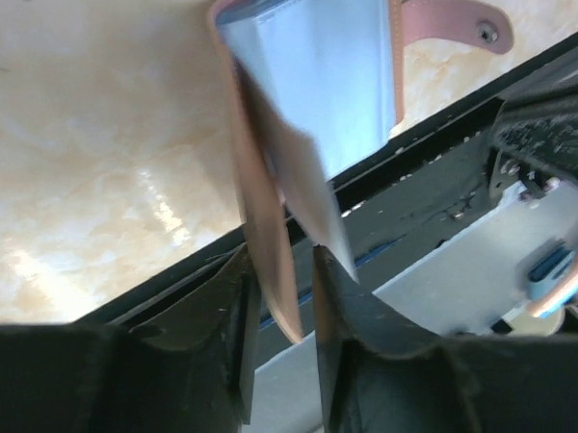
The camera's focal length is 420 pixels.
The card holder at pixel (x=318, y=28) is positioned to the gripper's right.
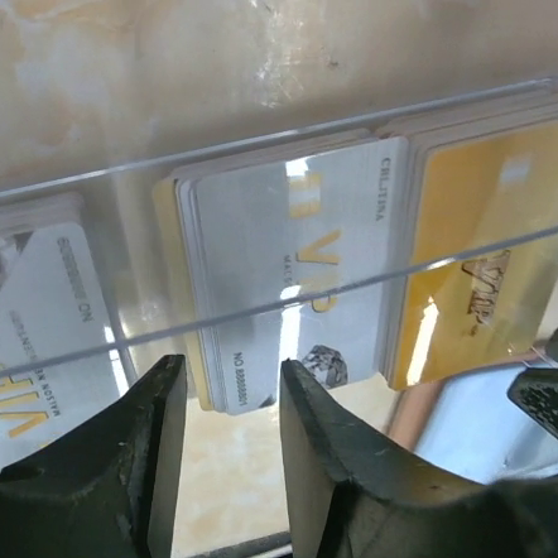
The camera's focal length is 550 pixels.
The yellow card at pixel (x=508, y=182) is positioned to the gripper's right.
